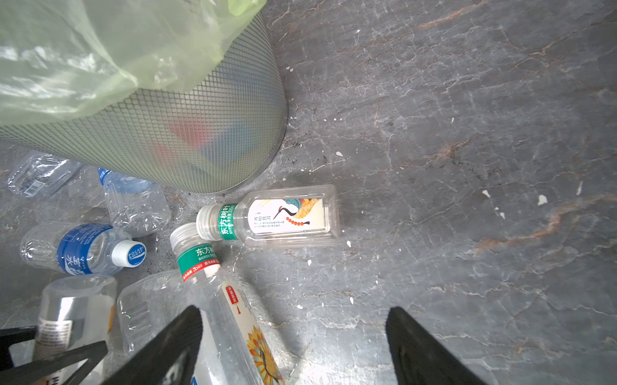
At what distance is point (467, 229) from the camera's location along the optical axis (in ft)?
0.74

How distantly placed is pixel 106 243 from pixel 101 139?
195mm

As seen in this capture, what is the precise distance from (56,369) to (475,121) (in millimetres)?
490

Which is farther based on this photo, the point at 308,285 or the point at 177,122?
the point at 308,285

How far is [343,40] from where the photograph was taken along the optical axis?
313 mm

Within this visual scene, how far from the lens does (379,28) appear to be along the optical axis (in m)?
0.30

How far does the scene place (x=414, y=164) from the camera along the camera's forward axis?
0.830 feet

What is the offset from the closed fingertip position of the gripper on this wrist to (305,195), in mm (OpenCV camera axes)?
(11, -48, 117)

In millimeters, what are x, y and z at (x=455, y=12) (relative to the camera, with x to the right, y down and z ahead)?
(211, -222, 283)

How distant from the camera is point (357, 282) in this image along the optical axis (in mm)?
240

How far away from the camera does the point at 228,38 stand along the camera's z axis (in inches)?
4.85

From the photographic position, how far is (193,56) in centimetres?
11.1

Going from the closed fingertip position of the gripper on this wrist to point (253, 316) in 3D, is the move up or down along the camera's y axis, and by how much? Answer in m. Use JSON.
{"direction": "down", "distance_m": 0.073}

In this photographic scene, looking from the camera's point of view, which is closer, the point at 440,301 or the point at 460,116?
the point at 440,301

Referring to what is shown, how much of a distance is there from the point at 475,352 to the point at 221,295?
250mm

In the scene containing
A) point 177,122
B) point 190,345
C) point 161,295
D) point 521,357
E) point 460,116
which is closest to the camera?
point 190,345

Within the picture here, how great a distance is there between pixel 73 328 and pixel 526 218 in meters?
0.47

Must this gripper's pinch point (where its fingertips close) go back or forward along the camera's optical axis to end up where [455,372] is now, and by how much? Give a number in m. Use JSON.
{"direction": "back", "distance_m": 0.035}

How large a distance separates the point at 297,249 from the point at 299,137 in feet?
0.46

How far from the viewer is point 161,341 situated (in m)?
0.07

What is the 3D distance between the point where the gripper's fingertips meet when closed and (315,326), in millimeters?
172

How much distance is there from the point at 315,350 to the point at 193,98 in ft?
0.84

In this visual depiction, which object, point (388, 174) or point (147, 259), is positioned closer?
point (388, 174)

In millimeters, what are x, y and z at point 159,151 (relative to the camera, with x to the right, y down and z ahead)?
(-109, -32, 174)

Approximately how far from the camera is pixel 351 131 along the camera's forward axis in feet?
0.92

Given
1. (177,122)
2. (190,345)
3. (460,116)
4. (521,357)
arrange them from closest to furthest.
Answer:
(190,345)
(177,122)
(521,357)
(460,116)

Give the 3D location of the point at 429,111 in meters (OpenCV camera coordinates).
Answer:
(0.164, -0.094, 0.262)
